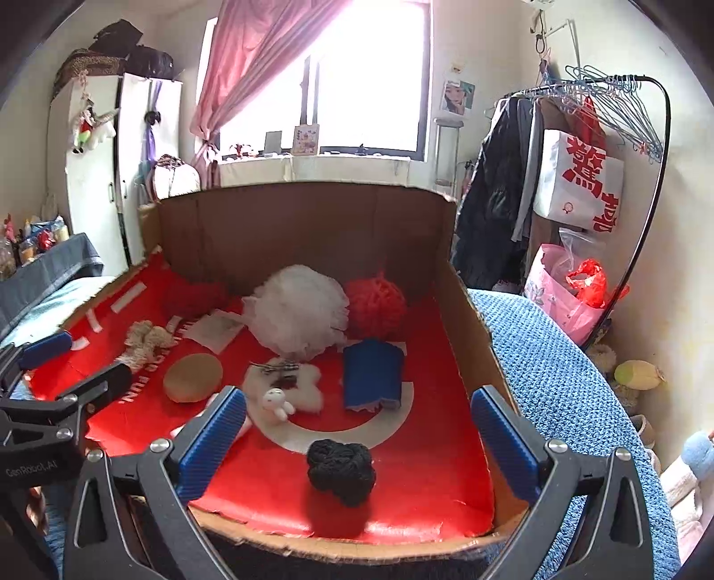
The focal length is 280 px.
depth reading for point (583, 248) (cm) = 62.0
depth reading for point (587, 336) (cm) = 57.5
depth reading for point (266, 195) (cm) = 25.5
depth reading for point (298, 347) (cm) = 21.2
depth reading for point (170, 407) (cm) = 16.8
